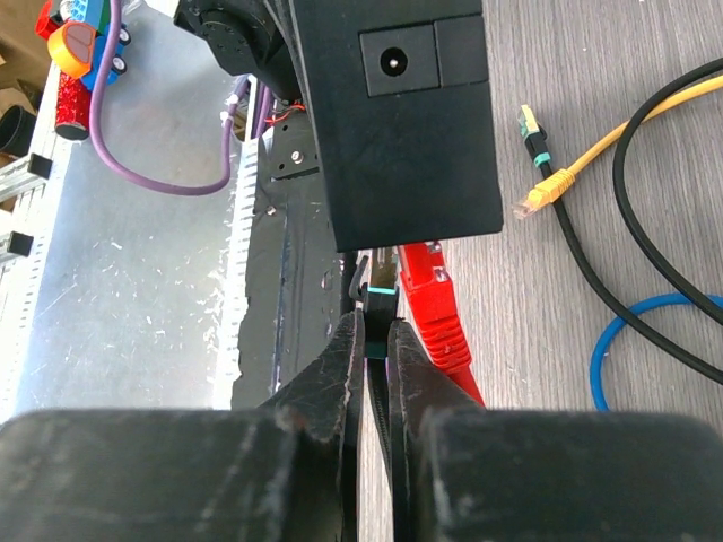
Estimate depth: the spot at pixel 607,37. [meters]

0.321 m

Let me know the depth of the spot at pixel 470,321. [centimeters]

32.2 cm

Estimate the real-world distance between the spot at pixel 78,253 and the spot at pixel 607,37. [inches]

23.7 in

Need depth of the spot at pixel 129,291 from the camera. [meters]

0.530 m

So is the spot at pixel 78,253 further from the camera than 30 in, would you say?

No

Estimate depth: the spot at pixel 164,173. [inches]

22.0 in

